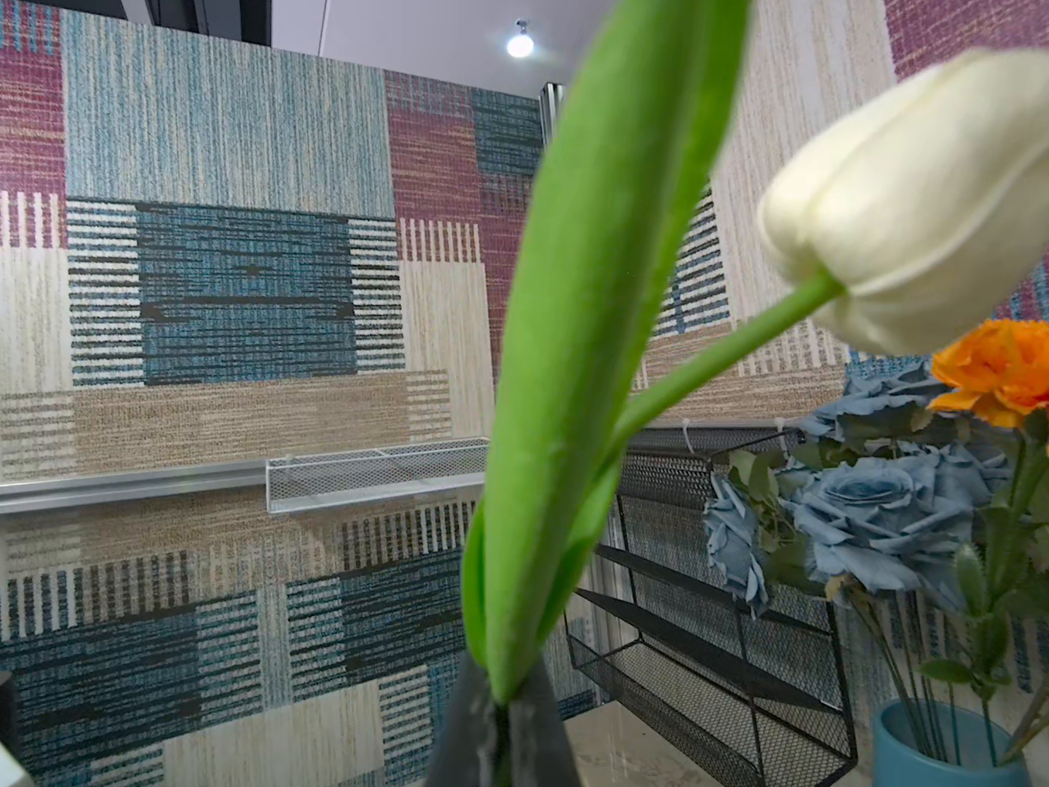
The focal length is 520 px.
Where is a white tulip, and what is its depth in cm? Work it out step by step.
Pixel: (923, 200)
Endpoints: (886, 92), (1018, 283)
Apparent size = √((1018 - 886)² + (283 - 92)²) = 232 px
Physical size ≈ 3.4 cm
Depth = focal length · physical size / apparent size = 520 · 3.4 / 232 = 7.6 cm
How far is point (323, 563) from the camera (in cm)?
70.7
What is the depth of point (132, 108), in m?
0.652
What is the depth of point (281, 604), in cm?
68.3
